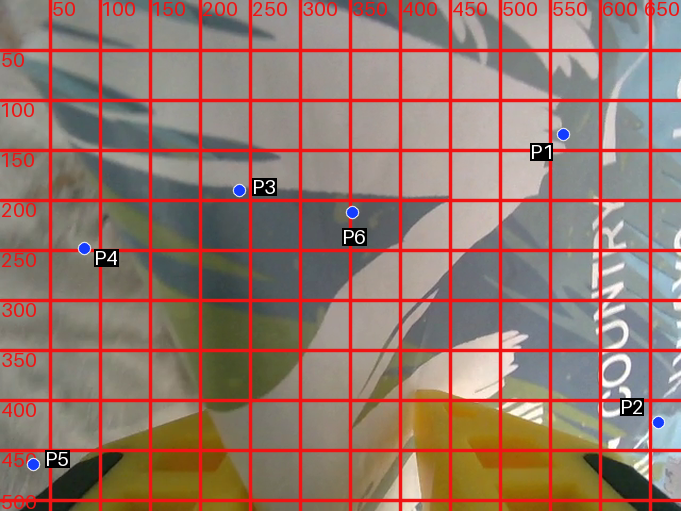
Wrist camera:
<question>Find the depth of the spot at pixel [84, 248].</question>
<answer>Approx. 7.6 centimeters</answer>
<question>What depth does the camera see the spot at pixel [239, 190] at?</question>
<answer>Approx. 7.9 centimeters</answer>
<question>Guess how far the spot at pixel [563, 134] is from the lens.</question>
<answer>Approx. 12.5 centimeters</answer>
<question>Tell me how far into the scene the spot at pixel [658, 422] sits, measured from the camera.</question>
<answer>Approx. 16.3 centimeters</answer>
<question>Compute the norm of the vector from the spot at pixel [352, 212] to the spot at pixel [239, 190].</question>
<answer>Approx. 2.7 centimeters</answer>
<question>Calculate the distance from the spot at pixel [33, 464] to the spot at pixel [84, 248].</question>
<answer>Approx. 4.6 centimeters</answer>
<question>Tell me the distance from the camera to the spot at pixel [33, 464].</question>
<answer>Approx. 8.3 centimeters</answer>
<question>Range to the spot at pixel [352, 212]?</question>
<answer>Approx. 9.4 centimeters</answer>
